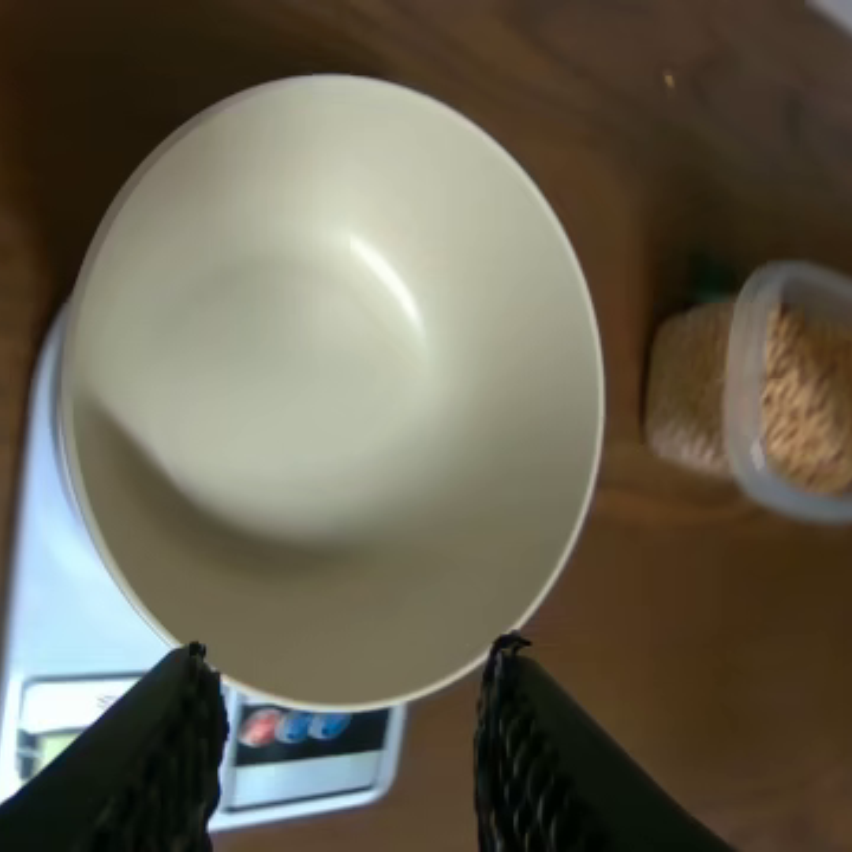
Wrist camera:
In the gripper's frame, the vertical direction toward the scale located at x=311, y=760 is down.
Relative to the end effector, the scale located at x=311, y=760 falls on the left.
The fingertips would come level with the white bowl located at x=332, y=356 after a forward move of 184mm.
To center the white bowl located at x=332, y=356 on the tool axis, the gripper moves 8mm left and 25mm down.
